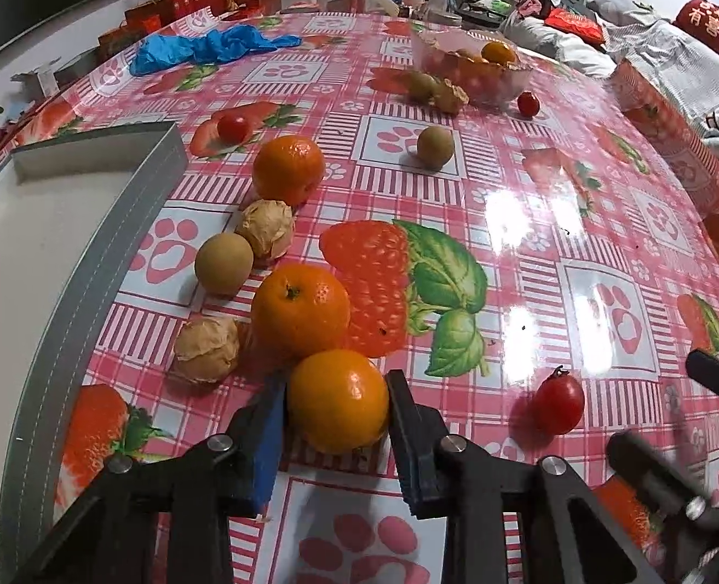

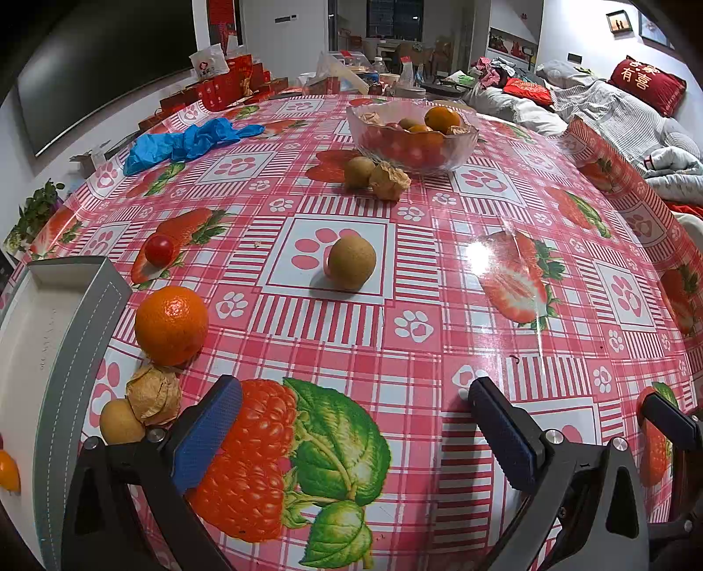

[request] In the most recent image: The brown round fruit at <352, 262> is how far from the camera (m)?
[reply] 0.132 m
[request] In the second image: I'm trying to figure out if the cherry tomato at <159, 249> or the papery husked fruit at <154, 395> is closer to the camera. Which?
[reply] the papery husked fruit
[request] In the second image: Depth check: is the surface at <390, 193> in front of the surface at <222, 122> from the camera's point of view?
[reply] yes
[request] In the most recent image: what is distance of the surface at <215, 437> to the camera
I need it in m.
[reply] 0.081 m
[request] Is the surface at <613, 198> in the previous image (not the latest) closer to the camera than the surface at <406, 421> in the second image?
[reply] no
